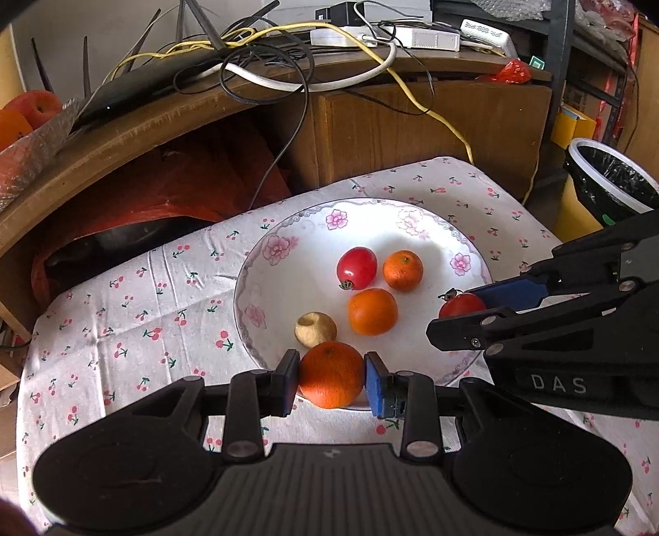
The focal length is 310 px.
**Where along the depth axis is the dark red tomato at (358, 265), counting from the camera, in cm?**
It's 22.1 centimeters away.

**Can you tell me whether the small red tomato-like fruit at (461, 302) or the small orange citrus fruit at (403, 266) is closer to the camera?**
The small red tomato-like fruit.

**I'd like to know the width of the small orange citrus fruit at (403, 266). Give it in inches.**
Just about 1.2 inches.

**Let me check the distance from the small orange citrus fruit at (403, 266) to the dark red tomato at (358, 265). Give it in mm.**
About 33 millimeters, straight-line.

